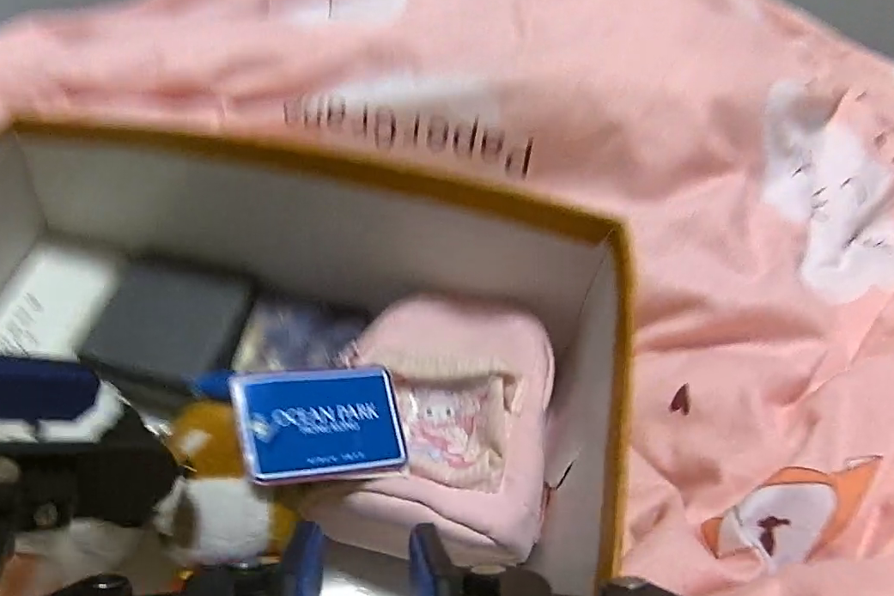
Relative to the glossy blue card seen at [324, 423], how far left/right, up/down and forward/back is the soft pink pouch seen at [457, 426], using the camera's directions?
5.0 cm to the right, 0.2 cm down, 2.3 cm forward
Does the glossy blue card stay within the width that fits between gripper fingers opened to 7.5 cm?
yes
